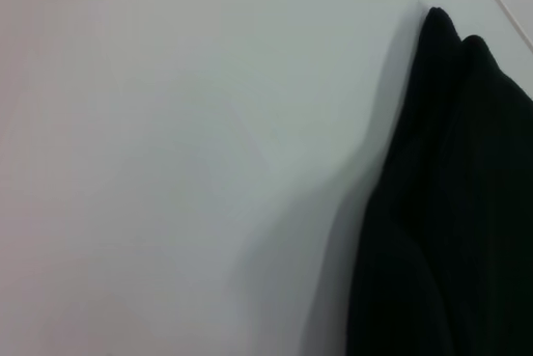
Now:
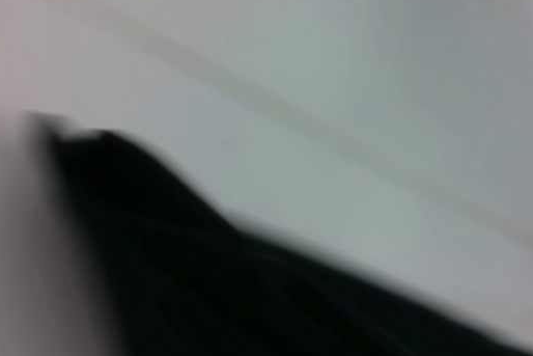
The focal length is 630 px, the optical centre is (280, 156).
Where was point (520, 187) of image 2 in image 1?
out of view
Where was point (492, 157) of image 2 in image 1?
out of view
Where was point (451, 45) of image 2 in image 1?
out of view
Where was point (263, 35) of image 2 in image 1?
out of view
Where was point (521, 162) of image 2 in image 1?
out of view
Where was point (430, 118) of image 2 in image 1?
out of view
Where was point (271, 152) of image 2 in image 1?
out of view
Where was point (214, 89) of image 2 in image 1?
out of view
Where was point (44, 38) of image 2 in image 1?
out of view
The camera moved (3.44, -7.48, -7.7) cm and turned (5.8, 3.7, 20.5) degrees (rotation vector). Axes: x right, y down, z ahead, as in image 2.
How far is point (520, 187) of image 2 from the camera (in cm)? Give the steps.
Match in image 1: out of view, so can't triangulate
Estimated depth ≈ 60.5 cm
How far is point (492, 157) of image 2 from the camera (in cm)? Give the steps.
Match in image 1: out of view, so can't triangulate
Estimated depth ≈ 59.9 cm
